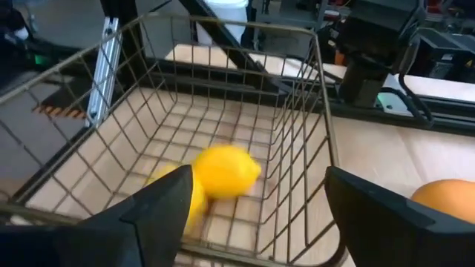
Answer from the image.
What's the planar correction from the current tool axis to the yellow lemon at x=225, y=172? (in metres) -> left: 0.024 / down: 0.057
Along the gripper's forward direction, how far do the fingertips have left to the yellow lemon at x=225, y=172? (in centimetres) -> 10.3
